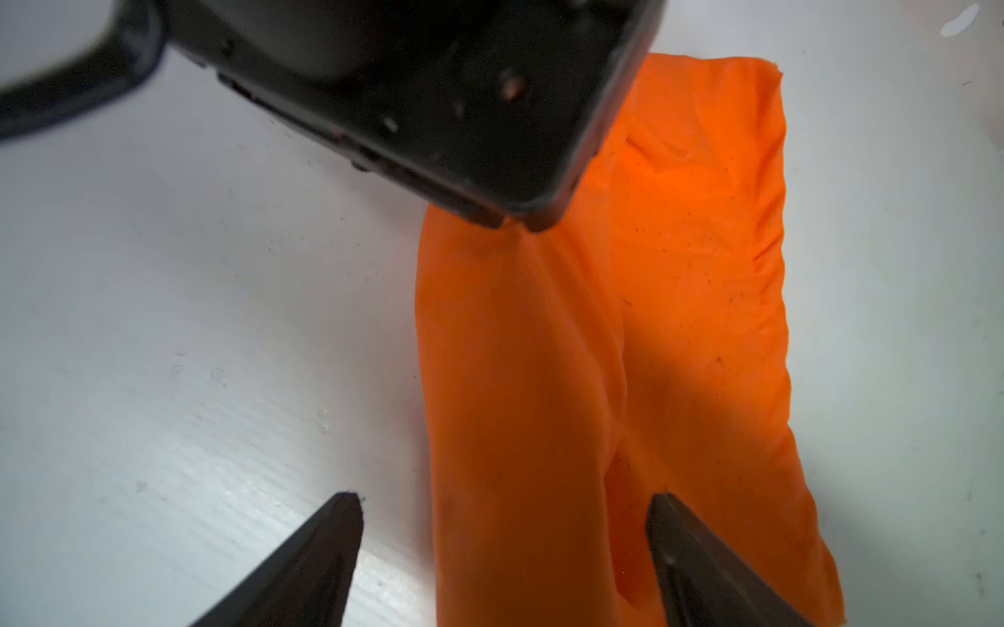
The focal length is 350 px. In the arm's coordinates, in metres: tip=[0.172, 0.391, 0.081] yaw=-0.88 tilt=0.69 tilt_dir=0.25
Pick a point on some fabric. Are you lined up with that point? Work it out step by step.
Fabric: at (664, 249)
Going straight down, the gripper lands at: (452, 451)
Offset right in the image ≈ 0.126 m
Offset up in the image ≈ 0.102 m
Image right, in the arm's axes = (cos(yaw), sin(yaw)) = (cos(-0.88), sin(-0.88)) = (0.637, -0.771)
Image up, in the arm's axes = (-sin(yaw), cos(yaw)) = (0.771, 0.637)
Move = offset right × image right + offset up × image up = 0.126 × (0.637, -0.771) + 0.102 × (0.771, 0.637) = (0.159, -0.032) m
Target = tip + move = (0.172, 0.391) + (0.159, -0.032) = (0.331, 0.359) m
Distance to move = √(0.159² + (-0.032)²) = 0.162 m
Lined up (within 0.02 m)? 0.162 ≥ 0.02, so no
